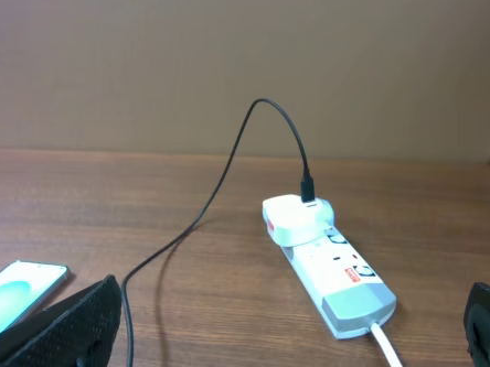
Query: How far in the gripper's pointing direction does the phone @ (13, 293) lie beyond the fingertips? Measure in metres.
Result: about 0.180 m
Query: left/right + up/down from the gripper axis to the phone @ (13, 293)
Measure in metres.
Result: left 0.264 m, then down 0.175 m
